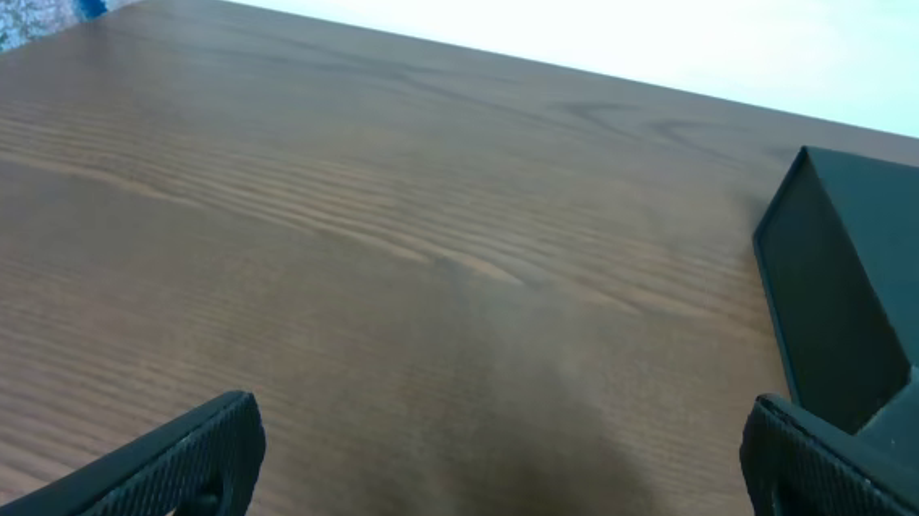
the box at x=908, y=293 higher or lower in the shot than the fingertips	Higher
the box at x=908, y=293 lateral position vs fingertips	Right by 18.6 cm
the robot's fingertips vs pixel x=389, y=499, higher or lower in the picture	Higher
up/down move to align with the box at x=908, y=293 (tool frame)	Down by 5.5 cm
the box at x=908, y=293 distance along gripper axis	13.0 cm
